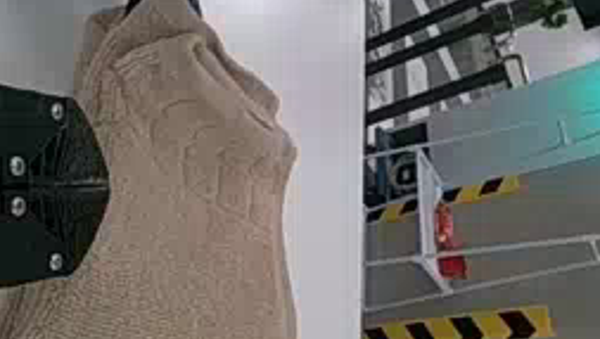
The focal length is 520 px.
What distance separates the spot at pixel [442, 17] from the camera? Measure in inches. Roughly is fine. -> Approximately 80 in
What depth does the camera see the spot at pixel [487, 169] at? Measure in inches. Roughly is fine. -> Approximately 94 in
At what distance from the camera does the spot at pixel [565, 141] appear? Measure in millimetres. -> Approximately 2185 mm
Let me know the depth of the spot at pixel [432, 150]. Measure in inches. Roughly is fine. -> Approximately 103 in
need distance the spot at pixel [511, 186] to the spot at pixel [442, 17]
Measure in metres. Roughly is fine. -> Approximately 0.80 m
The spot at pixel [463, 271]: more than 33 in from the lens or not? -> Yes
